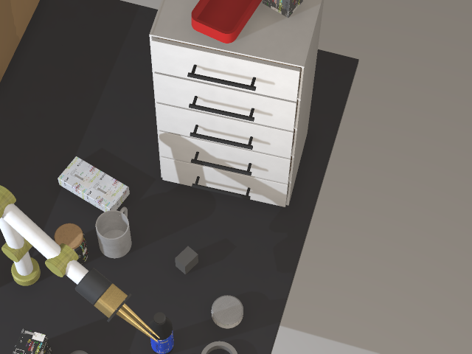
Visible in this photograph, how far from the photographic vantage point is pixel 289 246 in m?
3.226

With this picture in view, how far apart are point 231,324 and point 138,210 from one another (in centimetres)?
44.3

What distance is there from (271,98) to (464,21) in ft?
7.039

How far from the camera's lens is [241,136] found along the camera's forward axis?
118.58 inches

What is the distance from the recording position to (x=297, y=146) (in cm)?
310.5

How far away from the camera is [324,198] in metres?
4.331

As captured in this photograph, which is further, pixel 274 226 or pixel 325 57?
pixel 325 57

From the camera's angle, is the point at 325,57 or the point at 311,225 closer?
the point at 325,57

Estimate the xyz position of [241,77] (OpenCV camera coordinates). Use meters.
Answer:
(0.013, -0.239, 2.783)

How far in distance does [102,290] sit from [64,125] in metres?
0.727

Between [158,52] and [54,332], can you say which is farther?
[54,332]

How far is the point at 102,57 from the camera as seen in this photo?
139.24 inches

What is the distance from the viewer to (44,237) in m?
2.858

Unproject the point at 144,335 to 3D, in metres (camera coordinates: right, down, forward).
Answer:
(-0.242, 0.420, 3.089)

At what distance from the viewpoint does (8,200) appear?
2.828 m

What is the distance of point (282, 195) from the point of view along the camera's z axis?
322.8 cm

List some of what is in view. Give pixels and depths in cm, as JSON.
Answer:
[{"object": "mug", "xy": [113, 233], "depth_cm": 323.4}, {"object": "block", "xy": [186, 259], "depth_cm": 314.6}]

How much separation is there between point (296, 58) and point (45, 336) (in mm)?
953
